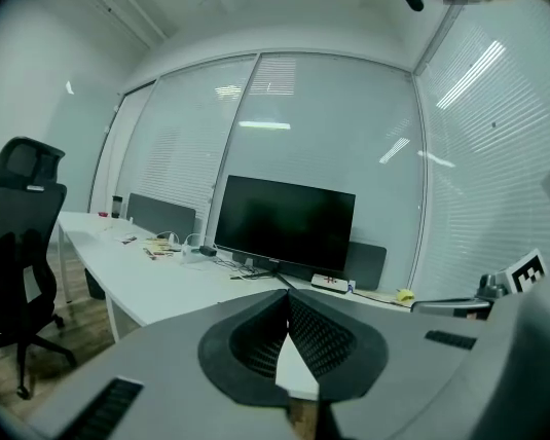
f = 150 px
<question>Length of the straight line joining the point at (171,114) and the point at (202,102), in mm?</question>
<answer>Around 338 millimeters.</answer>
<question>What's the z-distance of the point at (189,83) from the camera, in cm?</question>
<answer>Around 106.8 centimeters.</answer>
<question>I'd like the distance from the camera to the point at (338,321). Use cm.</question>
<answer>Around 6.1 centimeters.</answer>
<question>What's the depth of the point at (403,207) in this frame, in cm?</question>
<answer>Around 70.7 centimeters.</answer>
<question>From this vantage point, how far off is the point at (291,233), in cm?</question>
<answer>Around 67.2 centimeters.</answer>
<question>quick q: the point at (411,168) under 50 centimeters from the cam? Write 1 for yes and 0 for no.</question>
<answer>0</answer>
